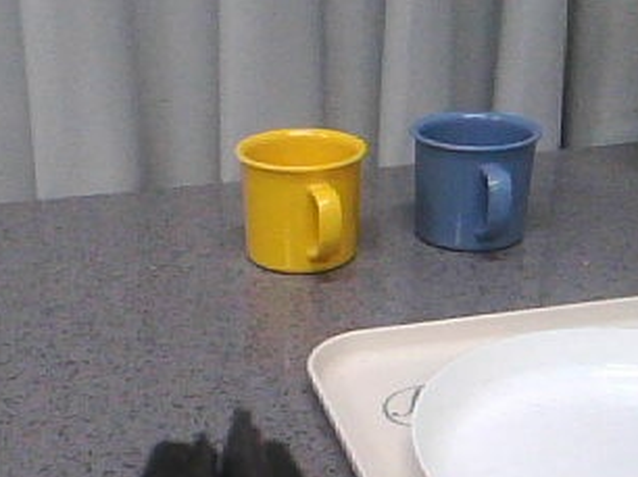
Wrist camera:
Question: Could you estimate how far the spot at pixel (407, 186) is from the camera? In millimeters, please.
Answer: 735 mm

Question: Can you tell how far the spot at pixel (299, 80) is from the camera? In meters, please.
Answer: 0.752 m

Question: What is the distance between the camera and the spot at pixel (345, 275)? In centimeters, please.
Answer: 59.1 cm

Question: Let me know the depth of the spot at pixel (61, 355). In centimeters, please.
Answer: 50.3 cm

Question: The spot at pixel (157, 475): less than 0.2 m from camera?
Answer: yes

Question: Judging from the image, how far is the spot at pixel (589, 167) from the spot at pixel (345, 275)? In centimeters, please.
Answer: 26.3 cm

